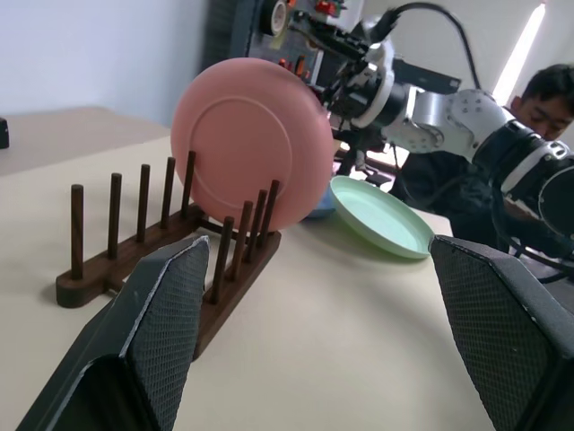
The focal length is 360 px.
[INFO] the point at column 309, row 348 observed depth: 30 cm
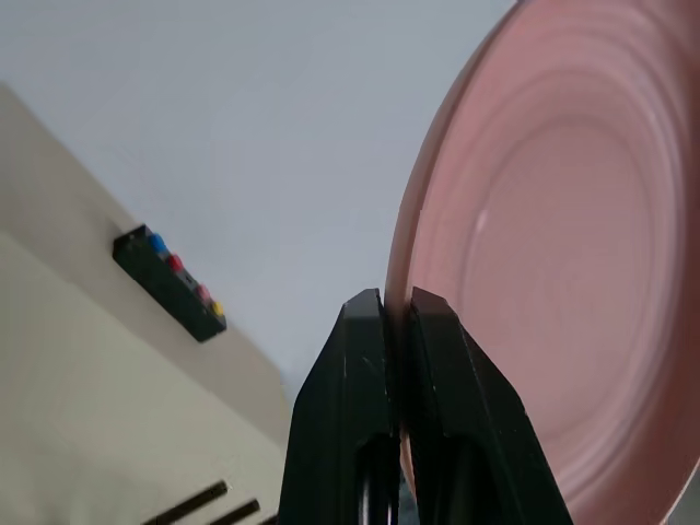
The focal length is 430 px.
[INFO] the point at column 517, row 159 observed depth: 13 cm
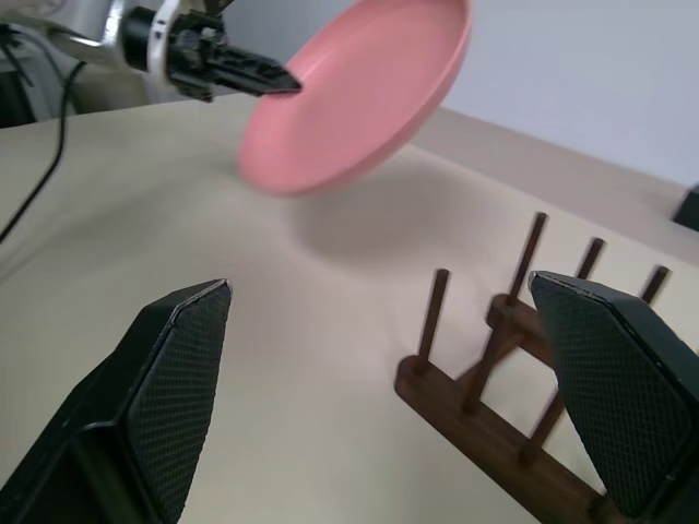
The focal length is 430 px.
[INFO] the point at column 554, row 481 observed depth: 22 cm
